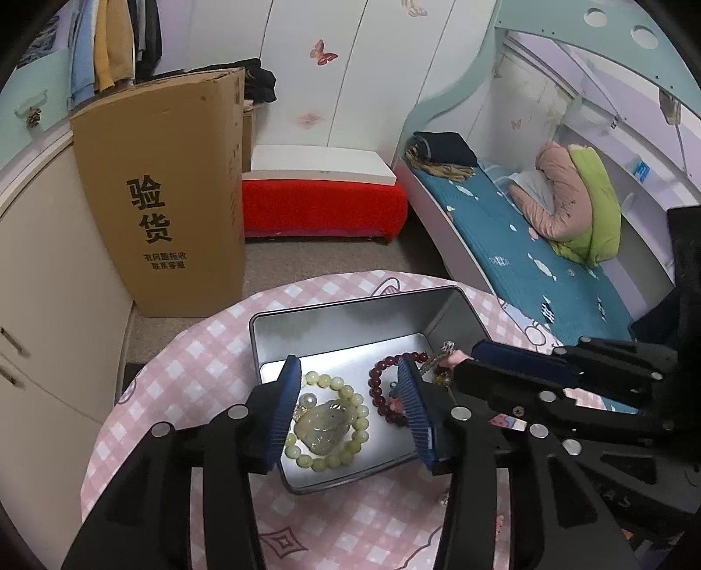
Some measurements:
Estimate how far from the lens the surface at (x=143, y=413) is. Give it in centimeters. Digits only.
14
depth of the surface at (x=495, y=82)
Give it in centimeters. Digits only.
102
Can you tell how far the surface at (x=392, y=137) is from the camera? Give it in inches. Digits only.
51
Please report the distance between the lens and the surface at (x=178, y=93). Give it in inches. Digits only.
14
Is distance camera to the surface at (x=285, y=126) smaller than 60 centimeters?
No
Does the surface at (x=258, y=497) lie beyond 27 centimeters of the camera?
No
